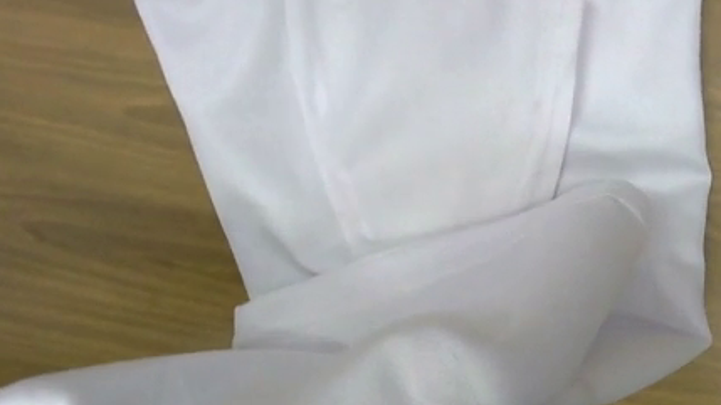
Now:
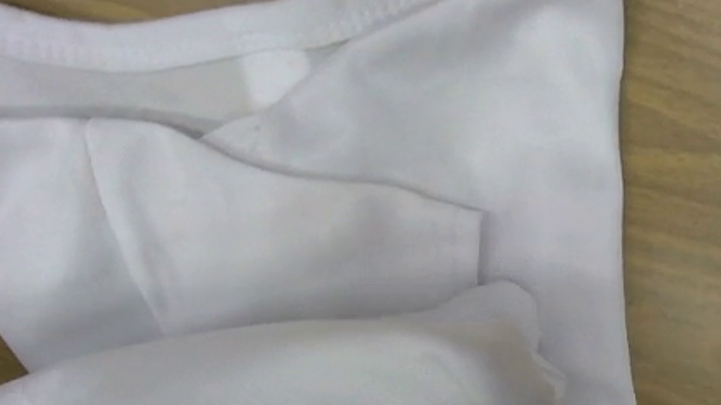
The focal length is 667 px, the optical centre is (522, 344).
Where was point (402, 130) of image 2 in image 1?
out of view
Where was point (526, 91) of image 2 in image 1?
out of view
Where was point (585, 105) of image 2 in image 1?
out of view
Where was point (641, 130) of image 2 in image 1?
out of view
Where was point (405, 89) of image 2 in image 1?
out of view
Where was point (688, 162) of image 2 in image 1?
out of view
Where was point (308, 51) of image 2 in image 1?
out of view
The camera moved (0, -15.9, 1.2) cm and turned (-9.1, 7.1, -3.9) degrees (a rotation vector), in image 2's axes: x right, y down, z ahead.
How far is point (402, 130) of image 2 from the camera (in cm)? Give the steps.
In image 1: out of view, so can't triangulate
Depth by eye ≈ 20.5 cm
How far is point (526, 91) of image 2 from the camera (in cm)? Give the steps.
In image 1: out of view, so can't triangulate
Depth by eye ≈ 19.6 cm
